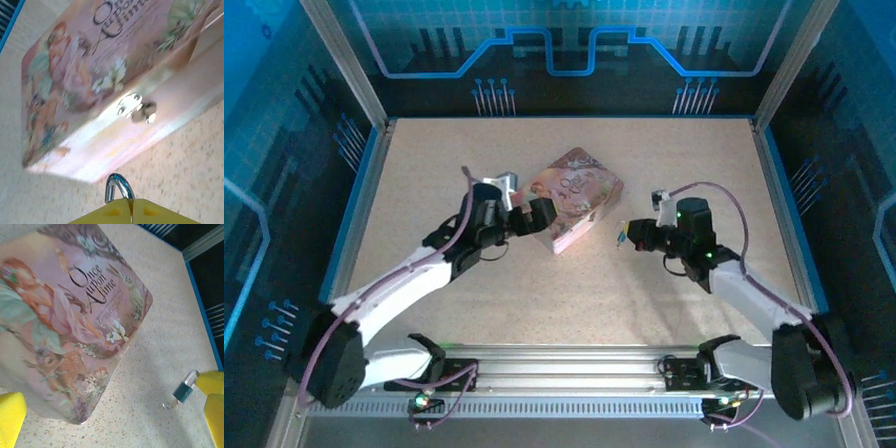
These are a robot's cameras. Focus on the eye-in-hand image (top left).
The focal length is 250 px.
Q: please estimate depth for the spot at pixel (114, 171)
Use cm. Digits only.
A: 27.4
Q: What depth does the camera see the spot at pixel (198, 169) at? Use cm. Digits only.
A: 21.1
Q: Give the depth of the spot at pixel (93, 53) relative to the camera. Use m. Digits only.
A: 0.231
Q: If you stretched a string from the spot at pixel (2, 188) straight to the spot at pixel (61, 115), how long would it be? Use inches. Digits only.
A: 10.6
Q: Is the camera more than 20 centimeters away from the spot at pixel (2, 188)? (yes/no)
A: Yes
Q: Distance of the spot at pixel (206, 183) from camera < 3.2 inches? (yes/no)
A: No
